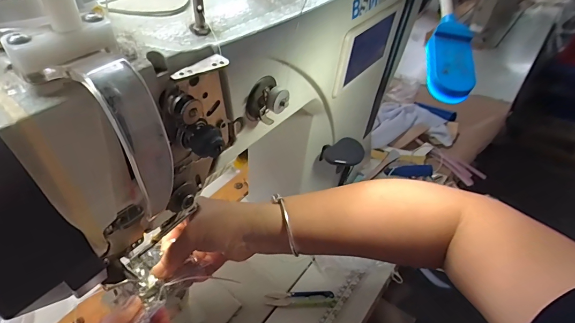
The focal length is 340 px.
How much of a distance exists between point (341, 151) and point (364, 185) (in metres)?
0.14

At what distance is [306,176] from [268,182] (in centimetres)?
7.4

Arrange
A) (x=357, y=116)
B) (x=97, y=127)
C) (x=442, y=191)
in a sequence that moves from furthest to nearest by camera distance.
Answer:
(x=357, y=116)
(x=442, y=191)
(x=97, y=127)

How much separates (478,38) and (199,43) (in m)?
1.52

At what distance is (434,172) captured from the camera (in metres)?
0.73

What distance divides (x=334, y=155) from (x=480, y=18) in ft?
4.11

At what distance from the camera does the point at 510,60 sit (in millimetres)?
1382

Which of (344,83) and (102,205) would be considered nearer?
(102,205)

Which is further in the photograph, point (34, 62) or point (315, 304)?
point (315, 304)

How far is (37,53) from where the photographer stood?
15.5cm

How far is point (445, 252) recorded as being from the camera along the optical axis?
0.31 m

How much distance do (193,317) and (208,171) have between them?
0.29 metres

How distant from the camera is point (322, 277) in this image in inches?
21.58

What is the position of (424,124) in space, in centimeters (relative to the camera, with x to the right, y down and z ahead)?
(32.0, -8.6, 81.6)

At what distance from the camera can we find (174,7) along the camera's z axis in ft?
0.80

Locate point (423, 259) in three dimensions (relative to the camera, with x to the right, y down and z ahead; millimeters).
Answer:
(125, 91, 319)

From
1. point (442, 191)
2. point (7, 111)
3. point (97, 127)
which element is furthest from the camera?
point (442, 191)

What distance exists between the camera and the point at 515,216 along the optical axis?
30.4 cm

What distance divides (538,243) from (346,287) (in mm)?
301

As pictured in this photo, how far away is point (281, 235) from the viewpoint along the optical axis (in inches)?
12.30

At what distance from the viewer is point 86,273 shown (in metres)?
0.22

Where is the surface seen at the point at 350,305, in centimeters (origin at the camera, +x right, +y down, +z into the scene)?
(9.5, 21.8, 51.9)
